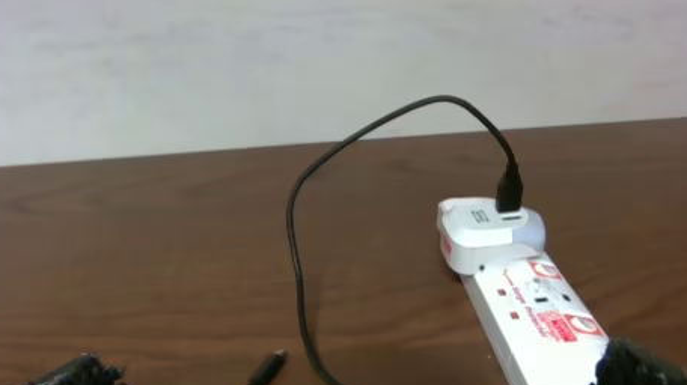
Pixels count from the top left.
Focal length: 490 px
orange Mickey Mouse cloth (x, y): Orange Mickey Mouse cloth not found.
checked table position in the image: No checked table visible.
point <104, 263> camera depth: 414 mm.
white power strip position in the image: <541, 324>
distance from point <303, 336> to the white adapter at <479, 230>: 140 mm.
